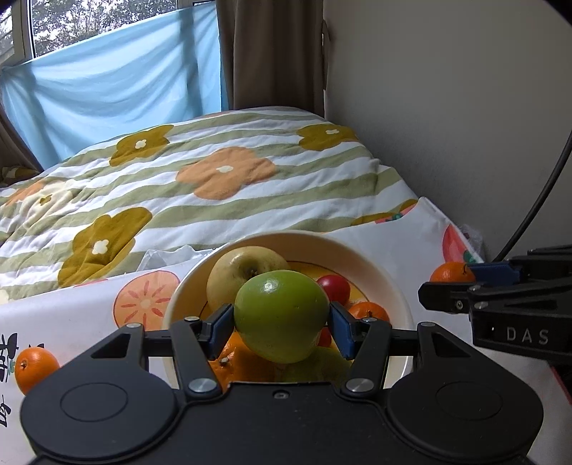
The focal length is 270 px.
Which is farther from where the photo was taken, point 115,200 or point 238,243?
point 115,200

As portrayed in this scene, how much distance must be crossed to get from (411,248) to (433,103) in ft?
2.140

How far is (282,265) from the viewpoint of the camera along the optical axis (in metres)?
0.200

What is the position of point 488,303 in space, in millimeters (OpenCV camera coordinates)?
(95, 25, 93)

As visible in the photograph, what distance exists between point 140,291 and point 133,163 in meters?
0.762

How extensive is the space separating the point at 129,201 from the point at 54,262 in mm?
282

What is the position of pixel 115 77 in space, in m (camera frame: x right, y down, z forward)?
(-0.849, -0.874, 0.953)

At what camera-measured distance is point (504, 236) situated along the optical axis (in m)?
0.541

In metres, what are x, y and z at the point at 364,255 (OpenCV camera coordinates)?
(0.077, 0.007, 0.240)

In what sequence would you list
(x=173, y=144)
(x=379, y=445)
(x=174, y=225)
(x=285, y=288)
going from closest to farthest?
(x=379, y=445)
(x=285, y=288)
(x=174, y=225)
(x=173, y=144)

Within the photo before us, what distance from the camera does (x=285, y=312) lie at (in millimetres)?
122

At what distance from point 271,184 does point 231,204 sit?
12.9cm

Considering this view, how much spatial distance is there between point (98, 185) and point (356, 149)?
871 millimetres

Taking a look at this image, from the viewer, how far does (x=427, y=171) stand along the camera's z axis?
2.537 feet

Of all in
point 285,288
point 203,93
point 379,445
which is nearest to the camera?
point 379,445

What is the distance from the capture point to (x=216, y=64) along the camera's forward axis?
113.8 cm

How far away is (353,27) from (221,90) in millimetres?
754

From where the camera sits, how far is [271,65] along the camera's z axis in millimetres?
1081

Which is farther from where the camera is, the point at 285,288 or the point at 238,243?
the point at 238,243

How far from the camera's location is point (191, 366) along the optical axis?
0.070m

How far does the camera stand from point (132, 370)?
61mm

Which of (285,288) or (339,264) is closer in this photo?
(285,288)

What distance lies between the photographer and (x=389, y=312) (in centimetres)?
21.0
